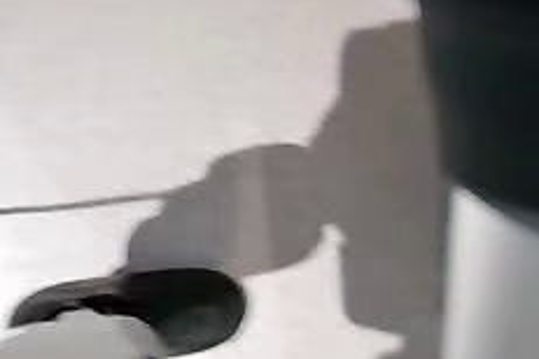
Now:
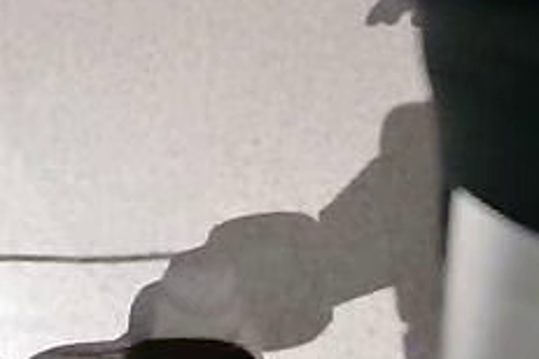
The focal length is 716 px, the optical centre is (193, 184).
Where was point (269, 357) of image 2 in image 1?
[250, 282]
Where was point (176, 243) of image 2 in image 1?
[159, 182]
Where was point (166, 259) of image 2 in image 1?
[150, 198]
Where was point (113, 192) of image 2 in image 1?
[95, 136]
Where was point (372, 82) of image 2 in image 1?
[340, 16]
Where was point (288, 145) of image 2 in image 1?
[261, 82]
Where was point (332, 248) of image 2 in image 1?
[307, 177]
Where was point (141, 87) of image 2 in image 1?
[115, 31]
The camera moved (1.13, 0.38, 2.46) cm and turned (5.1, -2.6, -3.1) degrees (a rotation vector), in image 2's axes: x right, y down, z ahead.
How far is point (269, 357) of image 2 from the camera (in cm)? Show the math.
In image 1: (250, 282)
Lens distortion: small
With the camera's turn undone = (250, 282) rotated by (-5.1, 2.6, 3.1) degrees = (277, 352)
Disparity in x = 277 - 269 = 8 px, too small to triangulate
Depth ≈ 57.3 cm
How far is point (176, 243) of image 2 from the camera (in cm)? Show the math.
In image 1: (159, 182)
Lens distortion: small
With the camera's turn undone = (159, 182) rotated by (-5.1, 2.6, 3.1) degrees = (190, 245)
Disparity in x = 190 - 176 = 14 px
Pixels from centre = 190 - 193 = -3 px
Depth = (focal length · move right - pixels from centre · move ahead) / disparity = (716 · 1.13 - (-3) · 2.46) / 14 = (809.08 - (-7.38)) / 14 = 816.46 / 14 = 58.3 cm
